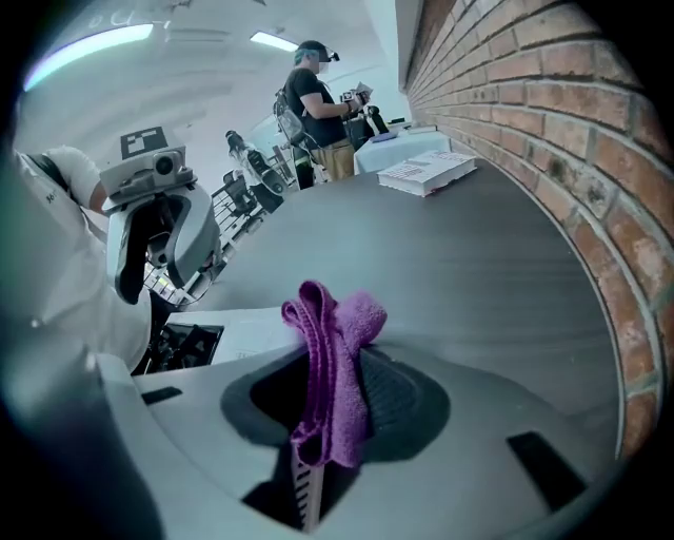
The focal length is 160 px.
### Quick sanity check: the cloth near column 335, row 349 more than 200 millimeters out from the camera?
No

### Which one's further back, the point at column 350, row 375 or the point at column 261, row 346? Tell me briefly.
It would be the point at column 261, row 346.

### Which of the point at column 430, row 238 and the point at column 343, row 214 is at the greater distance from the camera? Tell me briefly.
The point at column 343, row 214 lies farther out.

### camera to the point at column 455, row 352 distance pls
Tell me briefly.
Approximately 122 millimeters.

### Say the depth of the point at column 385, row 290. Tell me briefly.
200 millimeters, roughly.

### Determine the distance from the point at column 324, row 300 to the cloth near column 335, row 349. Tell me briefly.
About 32 millimeters apart.

